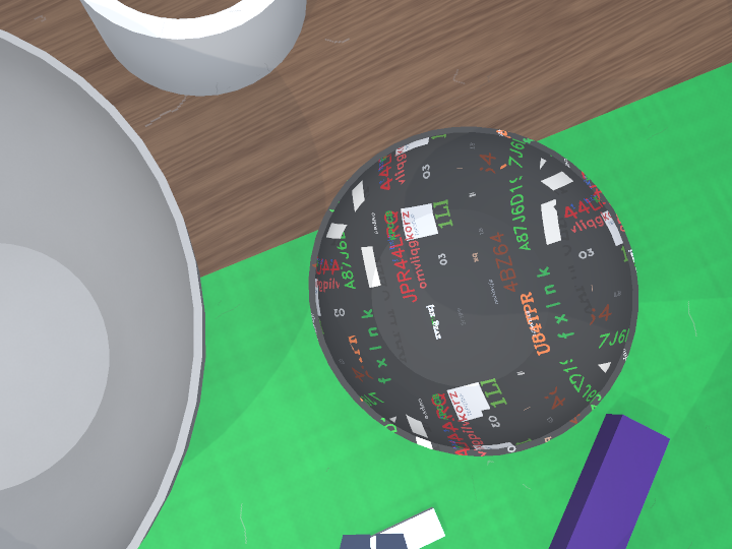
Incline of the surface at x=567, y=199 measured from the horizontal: 54 degrees
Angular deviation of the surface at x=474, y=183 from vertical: 47 degrees
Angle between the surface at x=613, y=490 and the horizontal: 0 degrees
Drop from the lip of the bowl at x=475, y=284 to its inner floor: 2.8 cm
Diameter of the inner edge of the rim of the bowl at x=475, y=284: 11.9 cm
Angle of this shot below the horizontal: 79 degrees
